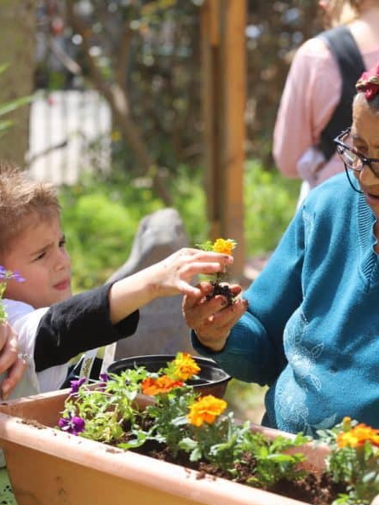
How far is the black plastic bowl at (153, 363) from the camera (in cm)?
277.0
